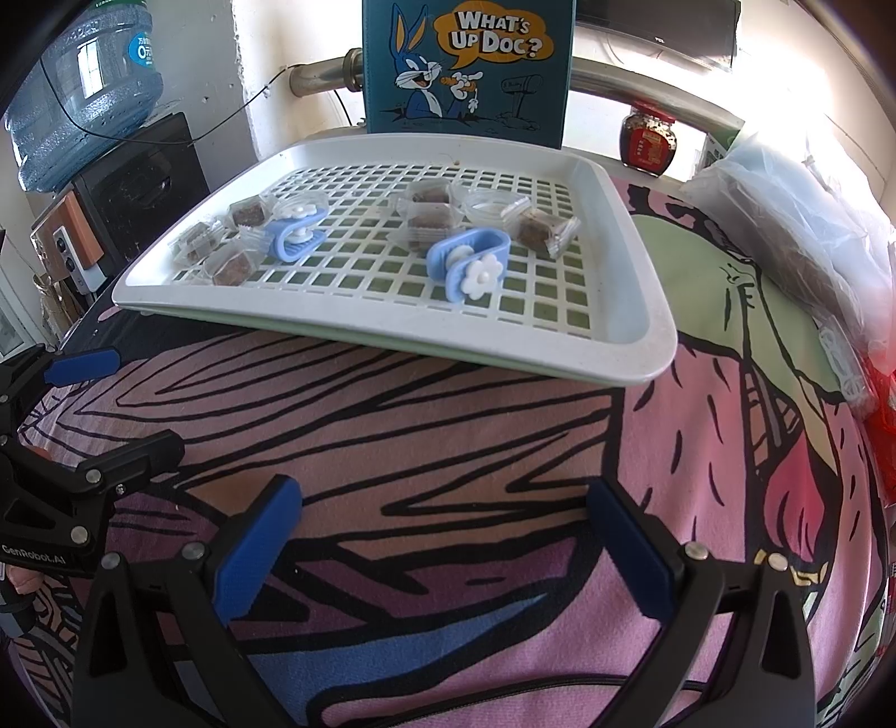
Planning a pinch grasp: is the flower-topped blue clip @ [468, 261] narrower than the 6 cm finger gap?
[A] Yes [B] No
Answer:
A
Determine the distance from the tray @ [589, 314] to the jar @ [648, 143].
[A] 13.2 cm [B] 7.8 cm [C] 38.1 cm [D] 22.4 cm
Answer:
C
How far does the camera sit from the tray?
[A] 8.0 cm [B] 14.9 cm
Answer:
B
